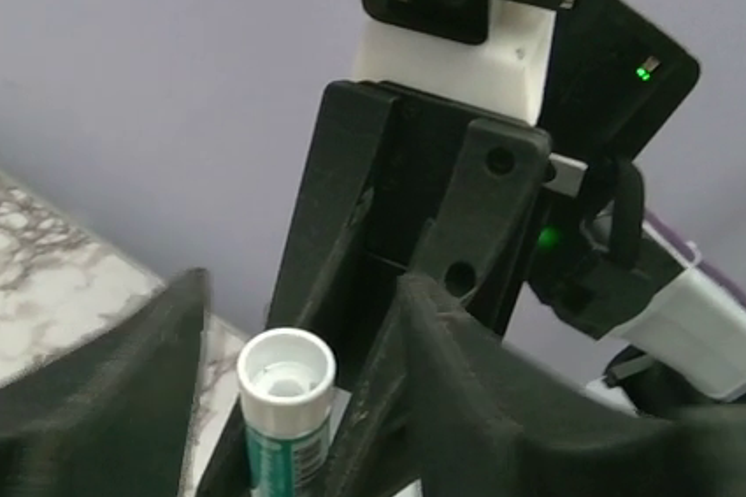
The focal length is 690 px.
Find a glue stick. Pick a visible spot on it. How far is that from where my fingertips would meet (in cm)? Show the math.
Where the fingertips would meet: at (301, 288), depth: about 14.9 cm
Glue stick: at (285, 367), depth: about 14.2 cm
Ahead = object depth - fingertip depth = 14.2 - 14.9 = -0.7 cm
Right of the fingertips: about -0.3 cm
Down from the fingertips: about 1.5 cm
Straight-line distance = sqrt(ahead^2 + right^2 + down^2) = sqrt((-0.7)^2 + (-0.3)^2 + 1.5^2) = 1.7 cm
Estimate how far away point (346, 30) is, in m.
0.67
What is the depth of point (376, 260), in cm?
21.1
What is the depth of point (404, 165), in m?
0.21
